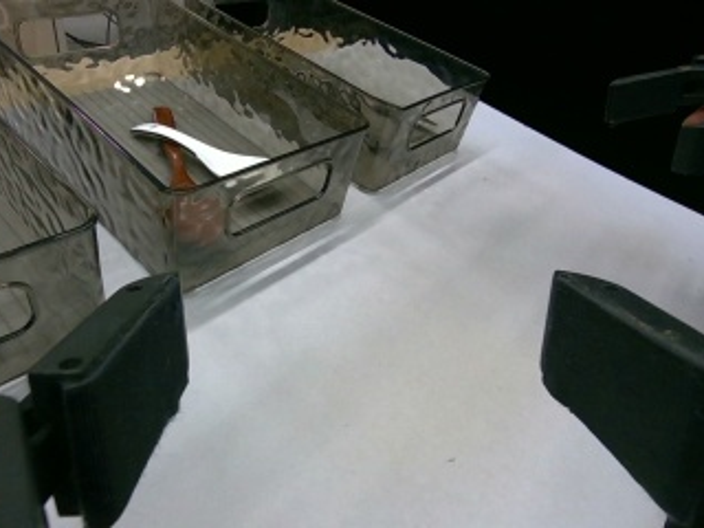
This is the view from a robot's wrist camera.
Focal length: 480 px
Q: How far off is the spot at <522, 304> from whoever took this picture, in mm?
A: about 342 mm
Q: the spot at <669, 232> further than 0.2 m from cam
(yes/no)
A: yes
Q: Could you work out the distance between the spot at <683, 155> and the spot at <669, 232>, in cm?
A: about 28.2 cm
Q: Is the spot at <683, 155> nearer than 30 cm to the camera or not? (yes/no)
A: yes
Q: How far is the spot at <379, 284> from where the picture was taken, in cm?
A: about 32.1 cm
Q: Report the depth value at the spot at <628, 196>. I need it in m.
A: about 0.500 m
